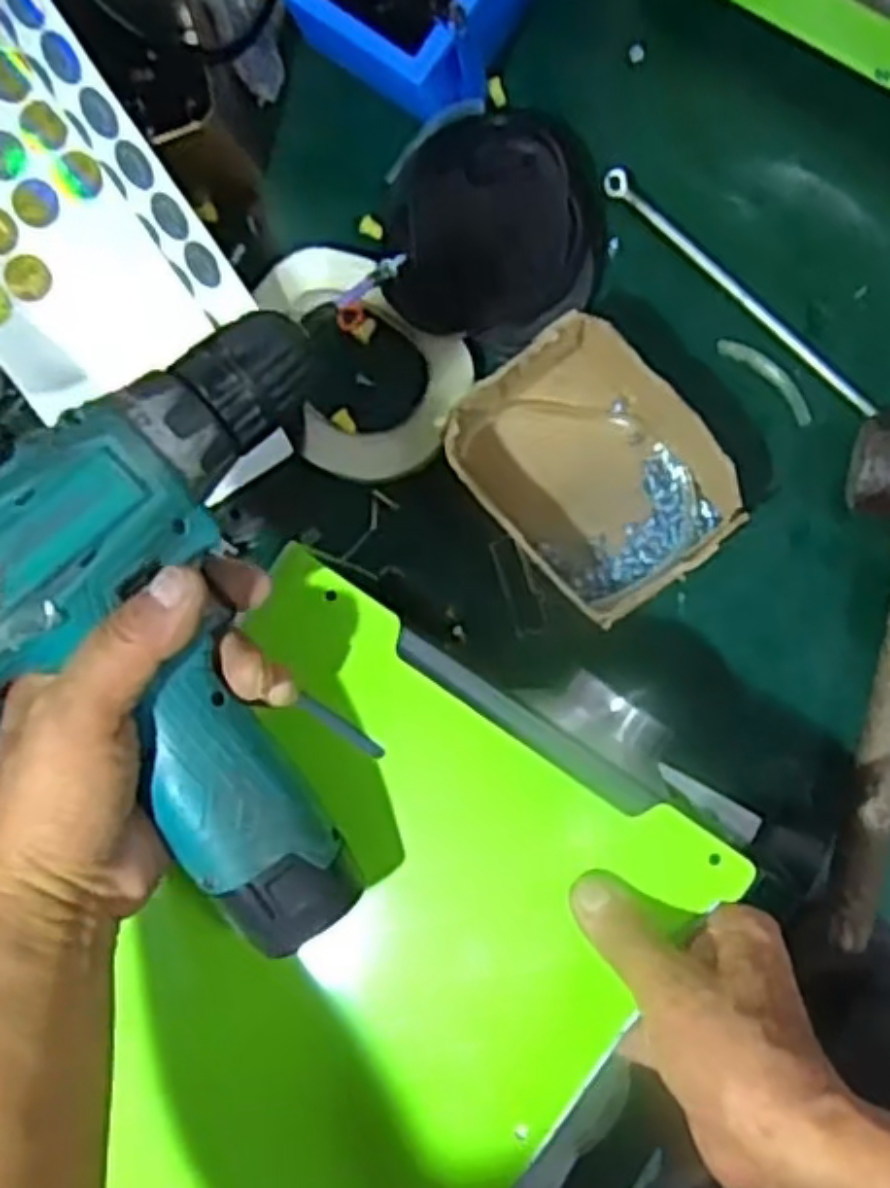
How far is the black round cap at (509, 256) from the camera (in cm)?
57.4
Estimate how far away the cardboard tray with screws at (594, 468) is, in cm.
56.8
